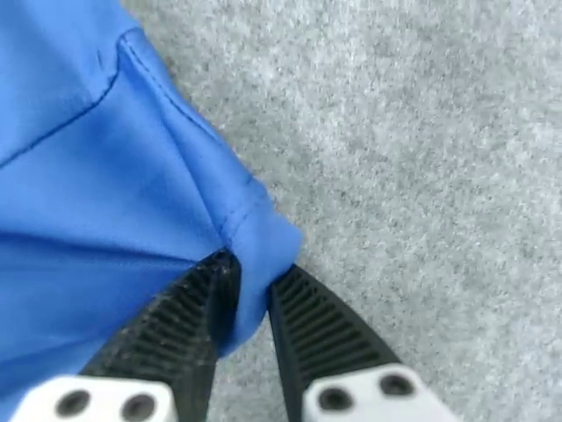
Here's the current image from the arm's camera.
**Question:** Estimate the real-world distance between the spot at column 224, row 380 and the spot at column 316, row 334. Give it in cm. Number only.
**Answer:** 6.4

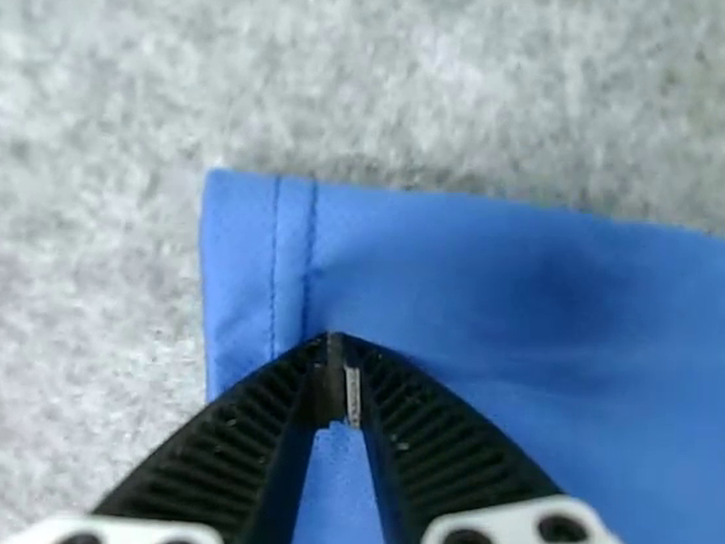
**Question:** Estimate the real-world distance between the spot at column 214, row 442 and the spot at column 247, row 496. Give it in cm. Number only.
**Answer:** 1.3

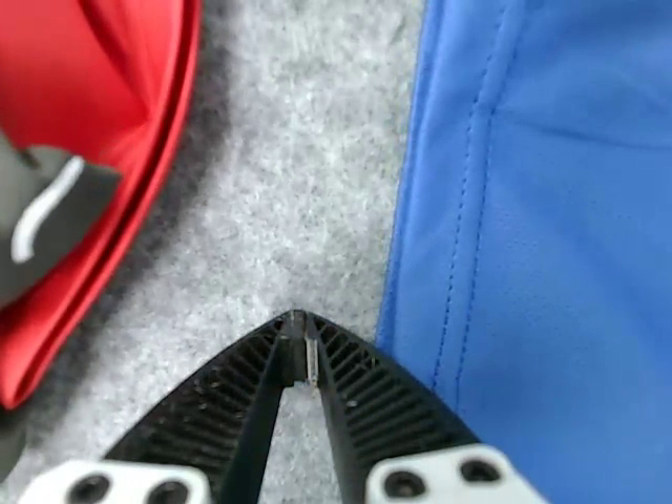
**Question:** Estimate the real-world distance between the spot at column 158, row 95 and the spot at column 205, row 466. Give it in cm. Number only.
**Answer:** 7.4

